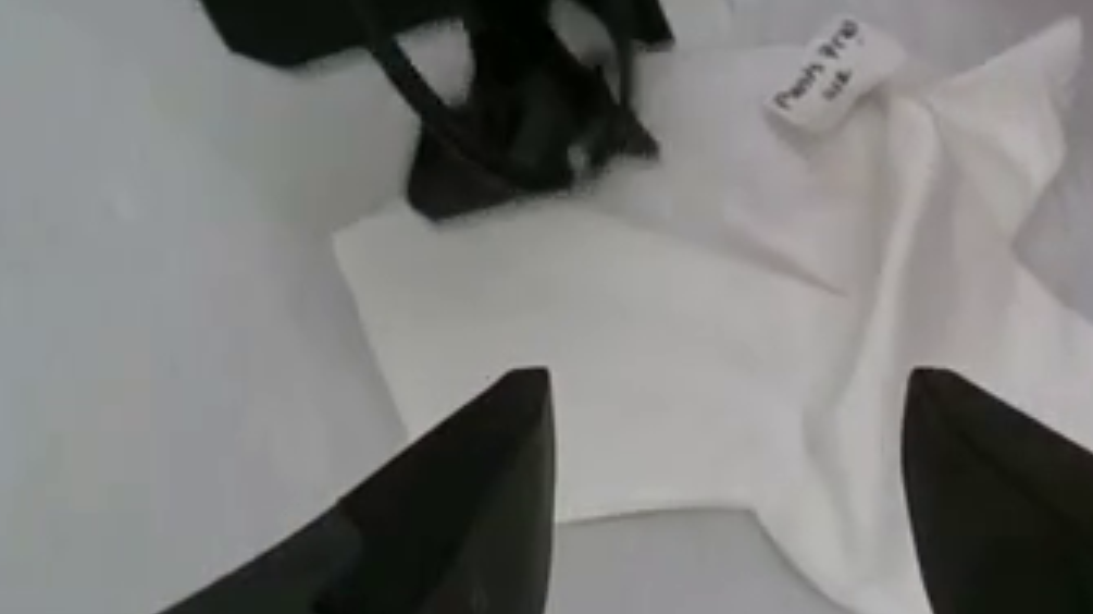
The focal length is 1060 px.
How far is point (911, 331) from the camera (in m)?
0.411
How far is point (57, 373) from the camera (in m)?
0.422
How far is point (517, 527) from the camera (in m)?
0.082
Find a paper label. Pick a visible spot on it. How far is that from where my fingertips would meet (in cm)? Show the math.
Where the fingertips would meet: at (733, 418), depth ≈ 10.9 cm
Paper label: at (817, 76), depth ≈ 43.7 cm
Forward = object depth − fingertip depth = 43.7 − 10.9 = 32.8 cm
Right of the fingertips ≈ 6.6 cm
Down from the fingertips ≈ -8.6 cm
Distance = √(forward² + right² + down²) = √(32.8² + 6.6² + (-8.6)²) = 34.5 cm
